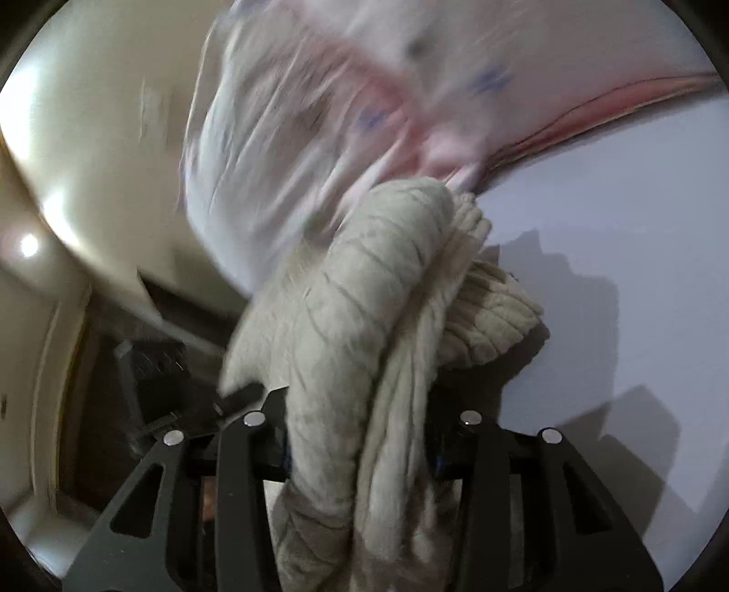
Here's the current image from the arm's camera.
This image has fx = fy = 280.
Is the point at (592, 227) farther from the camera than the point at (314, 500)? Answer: Yes.
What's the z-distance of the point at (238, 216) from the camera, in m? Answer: 0.349
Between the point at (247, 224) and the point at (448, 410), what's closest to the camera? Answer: point at (448, 410)
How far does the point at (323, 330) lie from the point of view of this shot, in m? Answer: 0.076
